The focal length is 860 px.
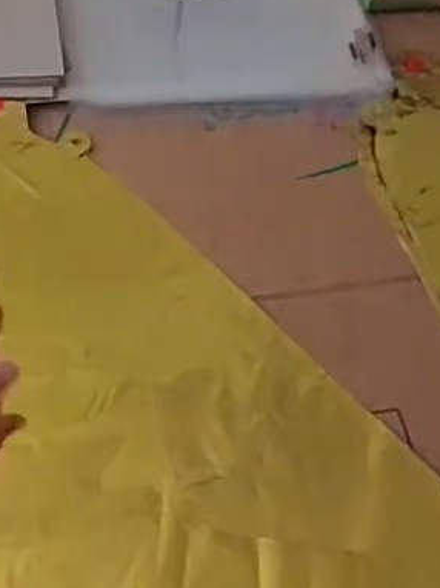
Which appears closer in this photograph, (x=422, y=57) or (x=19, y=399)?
(x=19, y=399)

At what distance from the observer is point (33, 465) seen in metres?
0.425

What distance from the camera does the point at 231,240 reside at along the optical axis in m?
0.512

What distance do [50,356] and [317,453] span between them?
14.9 centimetres

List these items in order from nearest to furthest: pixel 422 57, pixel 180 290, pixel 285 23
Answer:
1. pixel 180 290
2. pixel 422 57
3. pixel 285 23

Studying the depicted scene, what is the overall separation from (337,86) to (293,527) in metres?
0.383

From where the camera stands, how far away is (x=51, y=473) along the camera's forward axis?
42.6cm

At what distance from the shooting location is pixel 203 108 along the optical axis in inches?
21.89

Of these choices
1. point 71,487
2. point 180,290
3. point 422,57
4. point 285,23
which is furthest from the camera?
point 285,23

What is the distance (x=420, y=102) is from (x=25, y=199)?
0.273 metres

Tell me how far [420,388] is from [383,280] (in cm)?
6.6

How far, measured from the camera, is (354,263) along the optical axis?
20.21 inches

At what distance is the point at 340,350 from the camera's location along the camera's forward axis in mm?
490

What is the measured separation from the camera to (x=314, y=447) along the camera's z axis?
0.457m

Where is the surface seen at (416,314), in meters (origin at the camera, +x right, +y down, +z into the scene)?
(0.109, 0.012, 0.502)

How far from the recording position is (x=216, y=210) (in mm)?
520

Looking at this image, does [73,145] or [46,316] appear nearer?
[46,316]

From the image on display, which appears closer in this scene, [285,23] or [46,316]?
[46,316]

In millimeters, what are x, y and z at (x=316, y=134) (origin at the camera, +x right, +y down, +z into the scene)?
(60, -101, 557)

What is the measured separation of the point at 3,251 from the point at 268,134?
0.605ft

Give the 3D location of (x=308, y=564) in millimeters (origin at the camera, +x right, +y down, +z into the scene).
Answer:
(42, 132, 429)

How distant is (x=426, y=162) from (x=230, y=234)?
141 millimetres

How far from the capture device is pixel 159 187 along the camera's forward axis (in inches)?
20.56
